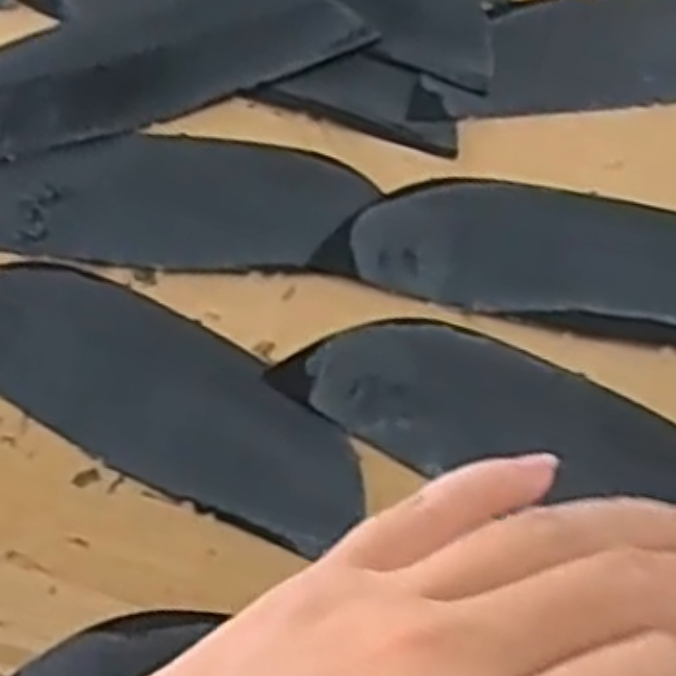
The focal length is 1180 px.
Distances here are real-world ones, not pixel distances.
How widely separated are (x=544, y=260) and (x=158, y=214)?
0.12m

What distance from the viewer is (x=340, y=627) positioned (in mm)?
198

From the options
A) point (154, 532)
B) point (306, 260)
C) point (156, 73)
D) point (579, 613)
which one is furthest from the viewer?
point (156, 73)

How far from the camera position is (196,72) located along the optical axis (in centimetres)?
39.0

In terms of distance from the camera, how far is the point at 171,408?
1.081 feet

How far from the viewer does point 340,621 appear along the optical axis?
20.0 cm

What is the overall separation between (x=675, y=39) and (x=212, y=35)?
0.15m

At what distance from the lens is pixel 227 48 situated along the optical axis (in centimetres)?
39.4

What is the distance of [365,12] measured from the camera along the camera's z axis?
40.0cm

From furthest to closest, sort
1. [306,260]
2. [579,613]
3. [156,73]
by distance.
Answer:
1. [156,73]
2. [306,260]
3. [579,613]

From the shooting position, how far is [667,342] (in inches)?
13.32

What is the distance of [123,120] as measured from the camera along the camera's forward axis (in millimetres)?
383

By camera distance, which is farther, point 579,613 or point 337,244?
point 337,244

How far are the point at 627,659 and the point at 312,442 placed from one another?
0.488 feet

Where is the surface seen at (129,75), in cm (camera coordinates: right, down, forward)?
(-6.7, -8.3, 39.1)

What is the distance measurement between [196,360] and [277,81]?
104mm

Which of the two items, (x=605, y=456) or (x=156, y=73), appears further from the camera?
(x=156, y=73)

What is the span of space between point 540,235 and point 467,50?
0.07m

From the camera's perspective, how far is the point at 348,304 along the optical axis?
34.7 cm

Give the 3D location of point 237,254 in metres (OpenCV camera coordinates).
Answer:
(-0.030, -0.024, 0.355)

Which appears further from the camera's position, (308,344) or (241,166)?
(241,166)

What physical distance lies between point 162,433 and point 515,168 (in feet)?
0.45

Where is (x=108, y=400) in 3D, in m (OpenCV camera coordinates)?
(-0.064, 0.018, 0.331)
